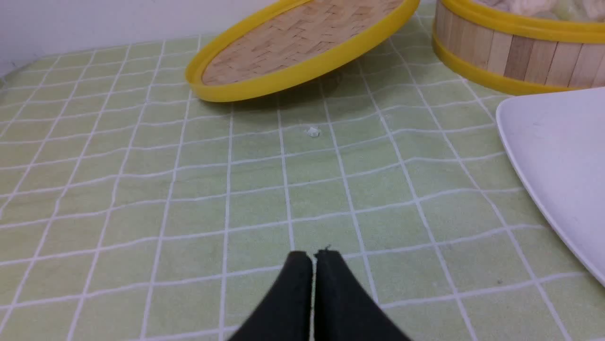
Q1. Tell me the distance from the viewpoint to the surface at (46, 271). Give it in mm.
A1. Depth: 305 millimeters.

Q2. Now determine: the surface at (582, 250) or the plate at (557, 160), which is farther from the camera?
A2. The plate at (557, 160) is the more distant one.

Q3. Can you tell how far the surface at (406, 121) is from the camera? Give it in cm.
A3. Somewhere near 39.5 centimeters.

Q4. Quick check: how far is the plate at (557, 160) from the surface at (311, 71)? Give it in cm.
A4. Straight line: 20.5 centimeters.

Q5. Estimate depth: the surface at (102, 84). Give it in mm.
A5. Depth: 505 millimeters.

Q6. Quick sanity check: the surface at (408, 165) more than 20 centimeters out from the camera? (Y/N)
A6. Y

